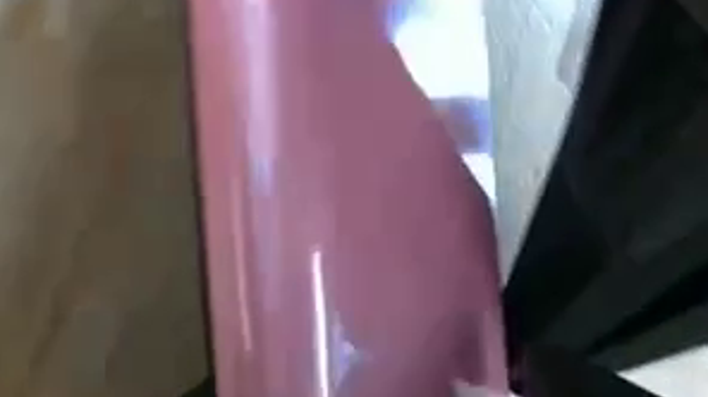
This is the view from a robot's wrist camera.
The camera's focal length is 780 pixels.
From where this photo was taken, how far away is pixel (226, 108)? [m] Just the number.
0.071

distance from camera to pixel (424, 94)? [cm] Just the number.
10.2

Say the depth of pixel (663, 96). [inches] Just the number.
3.9

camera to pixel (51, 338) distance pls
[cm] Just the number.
8.2

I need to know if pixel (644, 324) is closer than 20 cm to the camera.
Yes

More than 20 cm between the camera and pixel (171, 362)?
No

